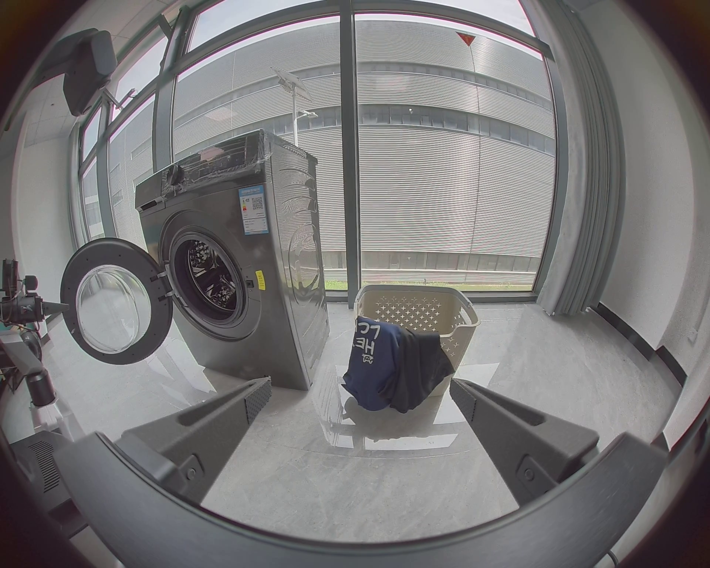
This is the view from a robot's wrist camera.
In this image, the depth of the spot at column 510, row 284 is roughly 1236 mm.
Of the spot at column 332, row 443 and the spot at column 308, row 333, nearest the camera position is the spot at column 332, row 443.
The distance from the camera to the spot at column 306, row 293 is 643 mm.
